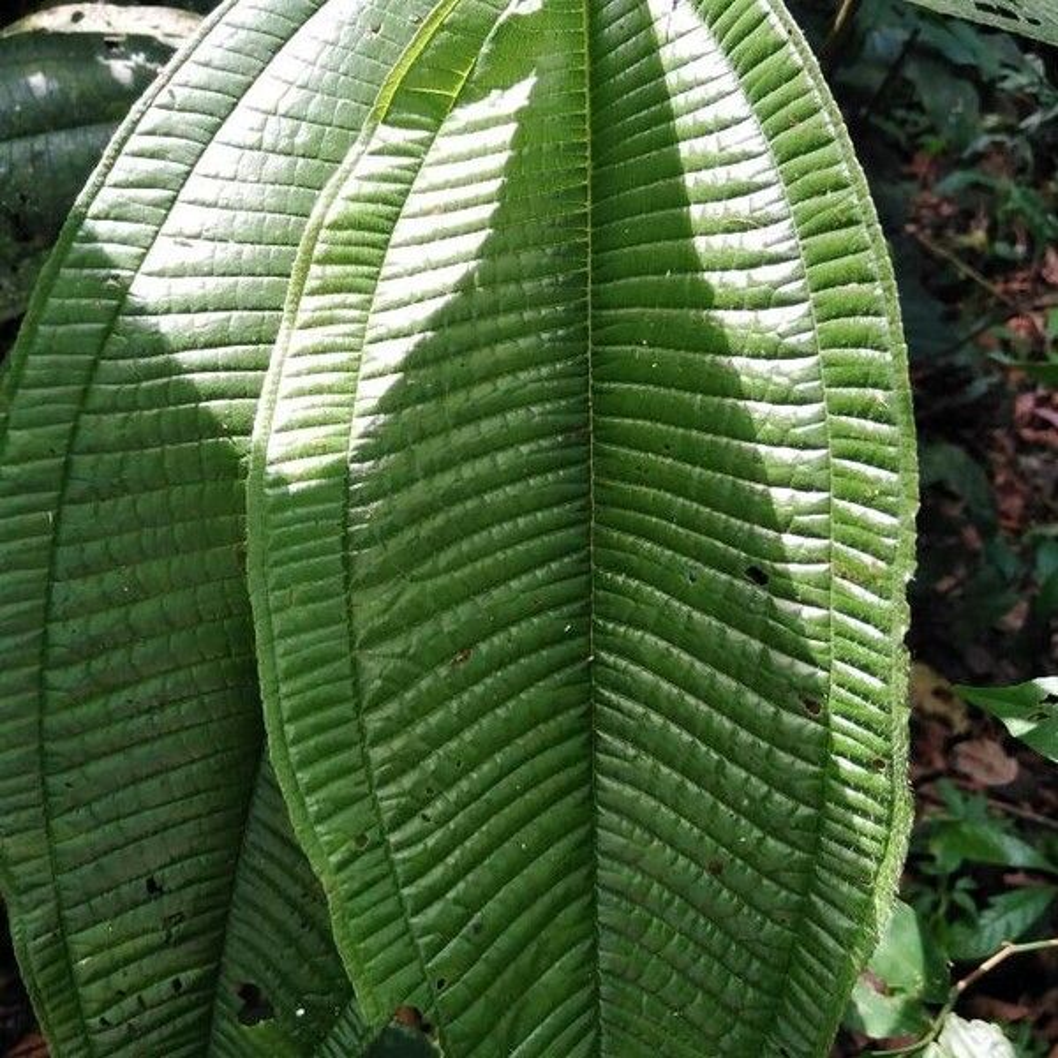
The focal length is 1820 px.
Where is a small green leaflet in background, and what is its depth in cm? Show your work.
Position in the image: (898, 981)
Endpoints: (879, 1039), (919, 919)
Span in the image = √((919 − 879)² + (1039 − 919)²) = 126 px
Physical span ≈ 6.0 cm
Depth = focal length × physical span ÷ span in the image = 1820 × 6.0 ÷ 126 = 86.7 cm
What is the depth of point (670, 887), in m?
0.637
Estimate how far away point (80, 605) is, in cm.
65.9
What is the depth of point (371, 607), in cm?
62.8
